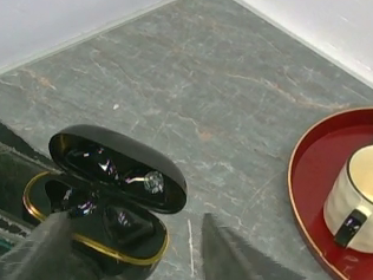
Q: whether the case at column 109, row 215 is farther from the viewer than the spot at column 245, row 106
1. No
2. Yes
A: 1
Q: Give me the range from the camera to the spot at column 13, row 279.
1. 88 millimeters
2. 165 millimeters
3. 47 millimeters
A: 1
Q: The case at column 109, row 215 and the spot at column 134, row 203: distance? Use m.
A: 0.012 meters
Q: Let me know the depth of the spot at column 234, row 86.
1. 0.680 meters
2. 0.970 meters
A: 1
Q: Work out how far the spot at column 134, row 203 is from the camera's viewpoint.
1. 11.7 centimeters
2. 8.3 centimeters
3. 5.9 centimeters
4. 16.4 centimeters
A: 4
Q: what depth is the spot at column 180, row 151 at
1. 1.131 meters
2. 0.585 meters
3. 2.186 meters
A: 2
